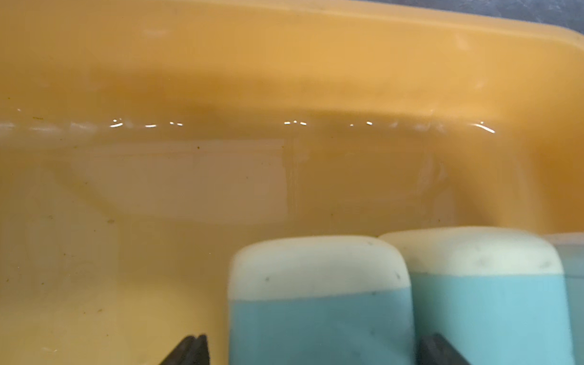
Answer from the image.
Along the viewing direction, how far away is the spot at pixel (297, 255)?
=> about 8.8 cm
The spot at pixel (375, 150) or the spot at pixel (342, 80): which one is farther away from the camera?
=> the spot at pixel (375, 150)
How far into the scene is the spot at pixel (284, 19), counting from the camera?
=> about 12.1 cm
